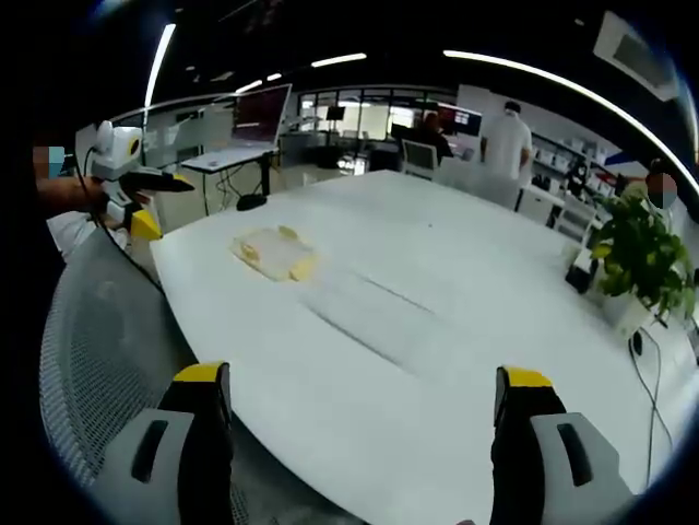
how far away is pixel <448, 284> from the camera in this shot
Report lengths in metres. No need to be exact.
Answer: 0.39 metres.
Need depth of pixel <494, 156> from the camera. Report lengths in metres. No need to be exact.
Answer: 2.06 metres.
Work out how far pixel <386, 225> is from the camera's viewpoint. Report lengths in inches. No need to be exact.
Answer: 22 inches.
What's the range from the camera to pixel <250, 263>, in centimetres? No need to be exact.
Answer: 39 centimetres.
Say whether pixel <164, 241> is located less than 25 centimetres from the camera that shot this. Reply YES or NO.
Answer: NO.
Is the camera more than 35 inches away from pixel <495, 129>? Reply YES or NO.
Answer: YES.
